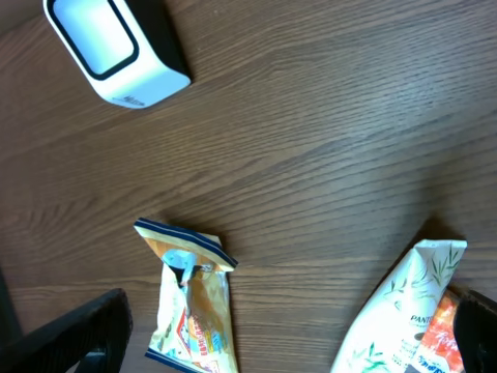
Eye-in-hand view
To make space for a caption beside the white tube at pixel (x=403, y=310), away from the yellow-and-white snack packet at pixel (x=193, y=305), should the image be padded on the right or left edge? Right
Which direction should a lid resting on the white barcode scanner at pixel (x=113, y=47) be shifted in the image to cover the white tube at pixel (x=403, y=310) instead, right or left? Right
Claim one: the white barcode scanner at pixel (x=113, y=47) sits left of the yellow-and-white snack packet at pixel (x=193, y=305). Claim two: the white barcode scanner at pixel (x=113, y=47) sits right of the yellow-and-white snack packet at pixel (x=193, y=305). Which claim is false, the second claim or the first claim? The second claim
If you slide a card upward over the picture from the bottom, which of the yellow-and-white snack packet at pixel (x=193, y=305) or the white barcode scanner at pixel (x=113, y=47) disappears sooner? The yellow-and-white snack packet
